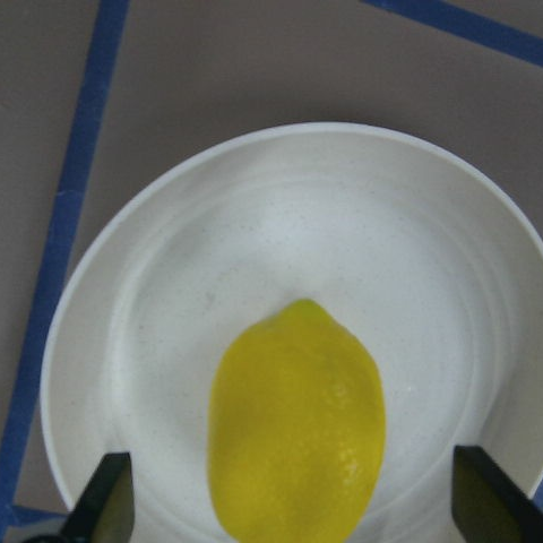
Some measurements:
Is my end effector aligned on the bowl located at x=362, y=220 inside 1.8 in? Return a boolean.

False

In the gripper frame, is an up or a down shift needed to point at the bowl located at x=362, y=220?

Move the gripper up.

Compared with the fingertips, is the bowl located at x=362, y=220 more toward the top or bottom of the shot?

The bowl located at x=362, y=220 is nearer the top of the shot than the fingertips.

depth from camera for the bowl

The distance between the camera and the bowl comes out to 8.0 in.

